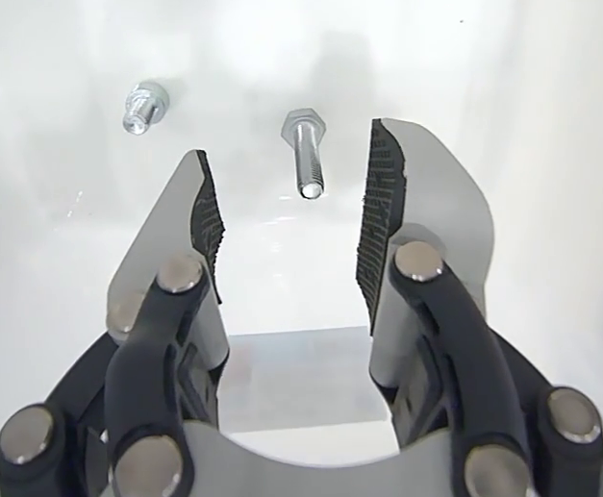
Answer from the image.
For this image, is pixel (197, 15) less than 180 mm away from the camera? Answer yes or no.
yes

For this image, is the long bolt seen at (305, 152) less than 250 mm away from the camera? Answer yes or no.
yes

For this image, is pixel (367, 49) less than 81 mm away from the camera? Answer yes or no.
no

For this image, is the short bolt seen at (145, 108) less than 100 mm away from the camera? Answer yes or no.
no

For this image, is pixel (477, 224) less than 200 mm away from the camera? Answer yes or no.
yes

